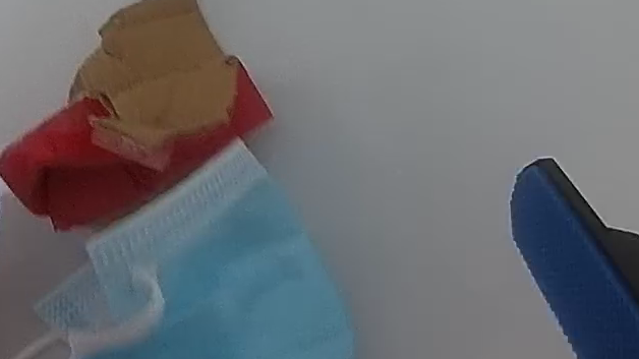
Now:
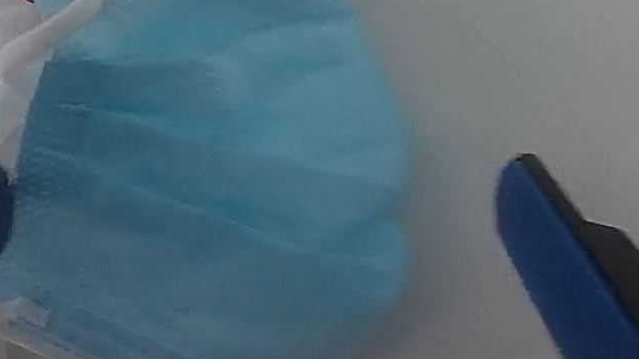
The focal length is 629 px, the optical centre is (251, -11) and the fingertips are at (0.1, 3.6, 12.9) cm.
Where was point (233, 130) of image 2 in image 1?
[228, 348]
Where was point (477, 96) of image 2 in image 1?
[416, 289]
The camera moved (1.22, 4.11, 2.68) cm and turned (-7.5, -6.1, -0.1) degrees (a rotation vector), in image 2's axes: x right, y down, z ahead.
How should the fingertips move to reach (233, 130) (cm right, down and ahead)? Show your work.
Same point in image 1: (228, 348)
Lens distortion: too large to triangulate
Depth by eye ≈ 11.7 cm
Right of the camera = (x − centre x) × depth ÷ focal length = (233 − 251) × 11.7 ÷ 629 = -0.3 cm
Down from the camera = (y − centre y) × depth ÷ focal length = (130 − (-11)) × 11.7 ÷ 629 = 2.6 cm
From the fingertips = (right, down, depth) − fingertips = (-0.3, 2.6, 11.7) − (0.1, 3.6, 12.9) = (-0.4, -1.0, -1.2) cm
Would closing now pinch that exact spot? maybe
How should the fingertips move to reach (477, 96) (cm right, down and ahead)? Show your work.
Same point in image 1: (416, 289)
Lens distortion: too large to triangulate
Depth by eye ≈ 14.2 cm
Right of the camera ≈ 5.4 cm
Down from the camera ≈ 2.6 cm
From the fingertips = (right, down, depth) − fingertips = (5.4, 2.6, 14.2) − (0.1, 3.6, 12.9) = (5.3, -1.0, 1.3) cm
Would closing now pinch that exact spot? no
